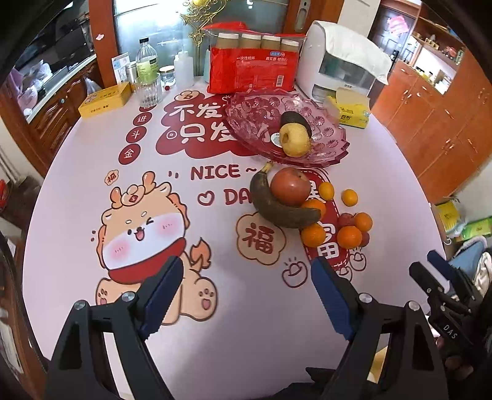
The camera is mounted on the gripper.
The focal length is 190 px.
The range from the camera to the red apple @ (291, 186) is 291 mm.
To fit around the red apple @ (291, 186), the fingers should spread 65 mm.
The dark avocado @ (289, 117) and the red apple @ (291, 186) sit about 194 mm from each other.
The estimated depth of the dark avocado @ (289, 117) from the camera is 380 mm.
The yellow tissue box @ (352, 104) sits 463 mm from the camera.
